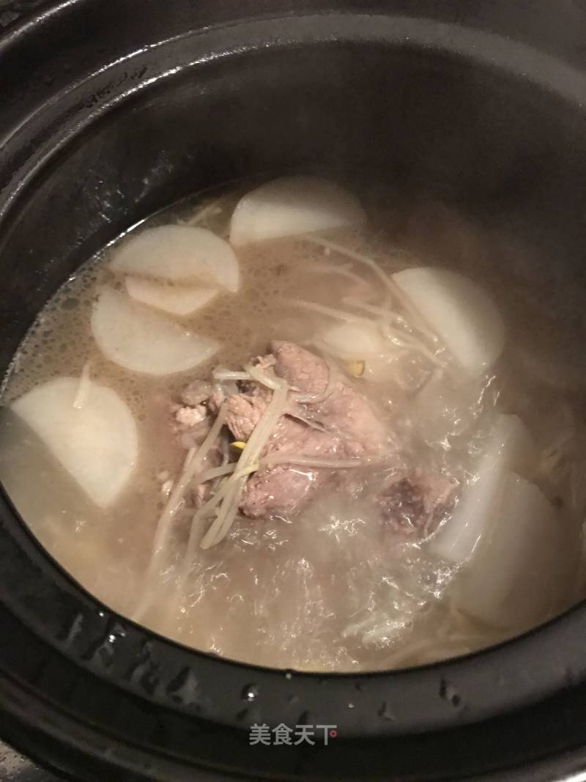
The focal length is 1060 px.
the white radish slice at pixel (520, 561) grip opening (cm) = 3.7
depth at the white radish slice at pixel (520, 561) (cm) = 38.8
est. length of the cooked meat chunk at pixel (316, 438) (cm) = 10.8
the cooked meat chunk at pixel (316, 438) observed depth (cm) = 40.4
